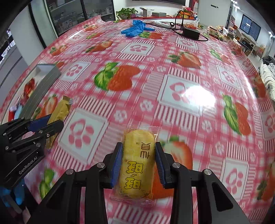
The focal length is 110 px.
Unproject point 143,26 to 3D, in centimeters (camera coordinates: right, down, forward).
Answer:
(2.0, -36.0, 30.7)

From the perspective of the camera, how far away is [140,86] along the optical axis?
0.169 m

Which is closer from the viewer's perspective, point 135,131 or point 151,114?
point 135,131

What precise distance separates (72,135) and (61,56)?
0.352 m

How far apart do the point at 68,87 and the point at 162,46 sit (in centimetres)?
25.8

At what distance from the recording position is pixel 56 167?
113 mm

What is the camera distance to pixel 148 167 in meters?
0.098

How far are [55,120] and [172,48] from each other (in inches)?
12.39

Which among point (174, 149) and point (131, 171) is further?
point (174, 149)

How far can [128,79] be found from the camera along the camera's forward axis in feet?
0.585

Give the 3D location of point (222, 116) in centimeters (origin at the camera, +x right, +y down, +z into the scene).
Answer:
(14.2, -0.2, 13.8)

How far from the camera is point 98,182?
0.056 metres

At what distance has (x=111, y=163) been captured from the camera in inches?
3.09

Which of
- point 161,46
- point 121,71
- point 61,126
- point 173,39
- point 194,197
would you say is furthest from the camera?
point 173,39

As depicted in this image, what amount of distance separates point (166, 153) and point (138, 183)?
0.041 meters

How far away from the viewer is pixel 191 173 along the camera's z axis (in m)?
0.068

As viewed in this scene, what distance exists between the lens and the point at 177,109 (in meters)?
0.147
